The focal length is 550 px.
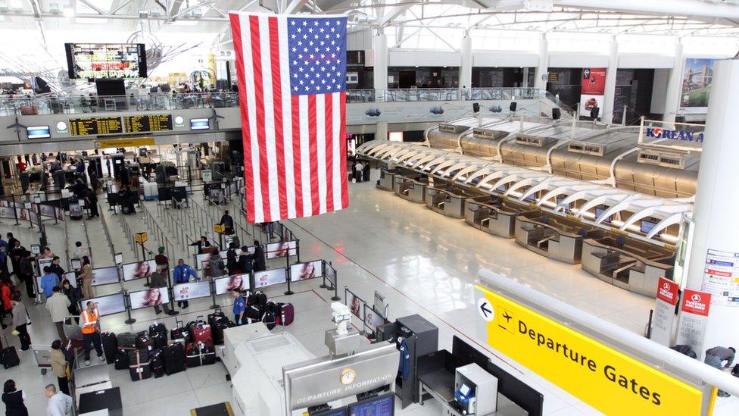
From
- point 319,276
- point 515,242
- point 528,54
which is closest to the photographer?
point 319,276

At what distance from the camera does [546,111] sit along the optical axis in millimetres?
39562

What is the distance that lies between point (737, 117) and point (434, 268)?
359 inches

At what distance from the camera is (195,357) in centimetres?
1129

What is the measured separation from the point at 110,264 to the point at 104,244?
9.07ft

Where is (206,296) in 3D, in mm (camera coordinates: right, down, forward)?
(-4209, 2285, 14117)

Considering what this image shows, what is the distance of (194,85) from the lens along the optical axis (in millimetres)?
45812

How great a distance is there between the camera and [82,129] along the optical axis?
82.5 ft

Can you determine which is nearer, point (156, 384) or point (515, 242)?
point (156, 384)

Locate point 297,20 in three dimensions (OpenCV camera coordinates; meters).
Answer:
(-1.18, -3.05, 8.90)

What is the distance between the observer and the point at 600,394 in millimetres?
3896

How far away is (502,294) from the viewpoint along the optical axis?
4.58m

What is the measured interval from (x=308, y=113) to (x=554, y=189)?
38.6 feet

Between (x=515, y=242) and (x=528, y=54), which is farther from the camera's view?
(x=528, y=54)

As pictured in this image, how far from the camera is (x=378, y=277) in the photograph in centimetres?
1622

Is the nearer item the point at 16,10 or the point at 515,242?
the point at 515,242

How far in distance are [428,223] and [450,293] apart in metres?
7.67

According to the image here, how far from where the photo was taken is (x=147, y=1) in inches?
1521

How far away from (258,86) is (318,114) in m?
1.21

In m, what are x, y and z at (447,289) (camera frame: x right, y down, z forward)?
(2.18, 2.26, 15.26)

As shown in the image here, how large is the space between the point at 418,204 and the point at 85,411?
1874cm

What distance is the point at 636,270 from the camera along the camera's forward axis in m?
15.0

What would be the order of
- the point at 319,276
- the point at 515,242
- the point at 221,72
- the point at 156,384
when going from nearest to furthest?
the point at 156,384 < the point at 319,276 < the point at 515,242 < the point at 221,72
